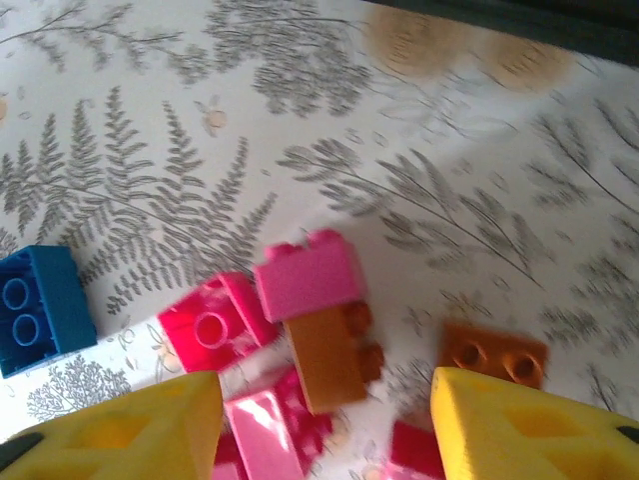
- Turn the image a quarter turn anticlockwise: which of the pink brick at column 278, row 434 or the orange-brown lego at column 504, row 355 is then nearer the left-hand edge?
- The orange-brown lego
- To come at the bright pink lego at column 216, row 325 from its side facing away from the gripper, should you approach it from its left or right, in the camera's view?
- Left
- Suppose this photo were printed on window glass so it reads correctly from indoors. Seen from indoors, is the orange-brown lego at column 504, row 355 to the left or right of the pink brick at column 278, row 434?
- Right
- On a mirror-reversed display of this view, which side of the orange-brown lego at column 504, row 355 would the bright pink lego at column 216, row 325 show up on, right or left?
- Right
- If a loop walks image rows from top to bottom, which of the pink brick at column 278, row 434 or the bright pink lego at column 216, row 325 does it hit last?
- The pink brick
